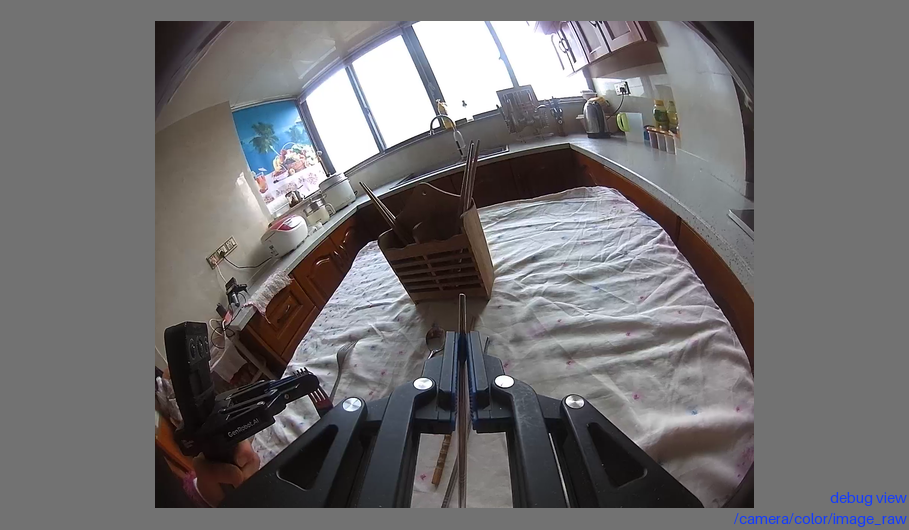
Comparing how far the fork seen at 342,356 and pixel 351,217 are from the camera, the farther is pixel 351,217.
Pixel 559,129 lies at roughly 46.9 in from the camera.
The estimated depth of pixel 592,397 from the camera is 6.7 in.
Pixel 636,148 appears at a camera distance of 23.5 in.
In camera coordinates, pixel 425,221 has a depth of 12.2 in.
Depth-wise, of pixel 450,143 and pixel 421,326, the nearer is pixel 421,326.
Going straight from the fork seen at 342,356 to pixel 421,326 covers 6.0 in.
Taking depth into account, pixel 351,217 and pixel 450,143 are 37.5 in apart.
